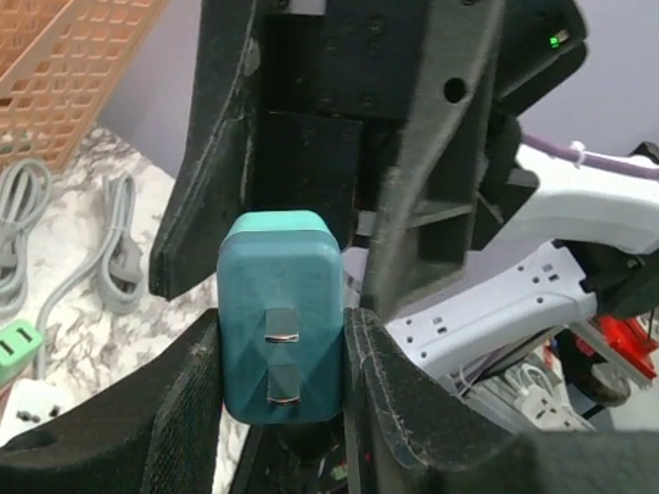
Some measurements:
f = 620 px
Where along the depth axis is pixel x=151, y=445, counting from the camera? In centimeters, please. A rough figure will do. 7 centimeters.
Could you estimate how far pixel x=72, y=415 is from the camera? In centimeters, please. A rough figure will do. Pixel x=72, y=415 sits about 8 centimeters away.
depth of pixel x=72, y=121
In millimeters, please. I'd say 609 millimeters.
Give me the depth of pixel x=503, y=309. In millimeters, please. Roughly 537 millimeters.
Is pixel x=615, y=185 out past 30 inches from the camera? no
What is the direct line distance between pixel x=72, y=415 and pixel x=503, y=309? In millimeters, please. 489 millimeters
